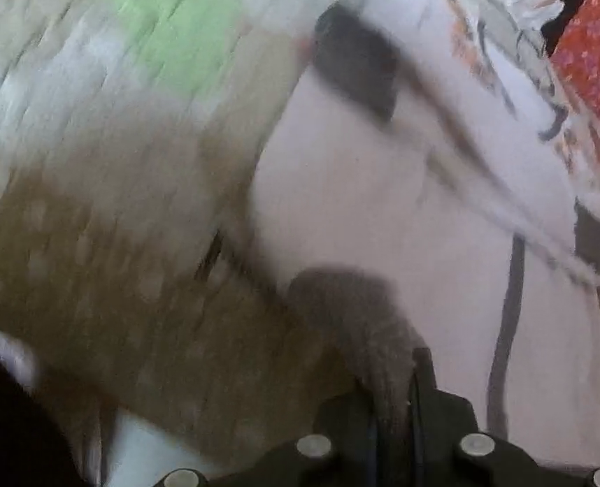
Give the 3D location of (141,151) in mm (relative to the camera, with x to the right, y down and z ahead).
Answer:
(-73, -41, 183)

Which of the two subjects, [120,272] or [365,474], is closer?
[365,474]

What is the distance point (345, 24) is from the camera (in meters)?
0.29

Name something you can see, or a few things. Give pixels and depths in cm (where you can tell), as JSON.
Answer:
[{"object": "patchwork quilt", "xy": [50, 73], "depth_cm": 16.3}, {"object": "pale pink garment", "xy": [401, 198]}]

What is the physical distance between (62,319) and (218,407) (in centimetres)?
7.2

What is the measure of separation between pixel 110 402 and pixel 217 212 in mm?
97

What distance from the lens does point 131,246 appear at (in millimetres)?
170

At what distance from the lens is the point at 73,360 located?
0.465 feet

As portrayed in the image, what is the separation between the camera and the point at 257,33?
9.57 inches

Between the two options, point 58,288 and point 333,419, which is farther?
point 58,288

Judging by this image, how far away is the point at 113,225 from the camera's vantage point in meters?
0.17

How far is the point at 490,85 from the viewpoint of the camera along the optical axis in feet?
1.24

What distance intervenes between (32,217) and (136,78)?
84mm

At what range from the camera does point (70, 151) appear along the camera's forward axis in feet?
0.53

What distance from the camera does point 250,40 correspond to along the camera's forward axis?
237 mm

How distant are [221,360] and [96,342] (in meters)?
0.05

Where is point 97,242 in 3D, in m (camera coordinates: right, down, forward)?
(-0.083, -0.001, 0.161)

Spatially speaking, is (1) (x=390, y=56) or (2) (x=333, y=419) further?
(1) (x=390, y=56)
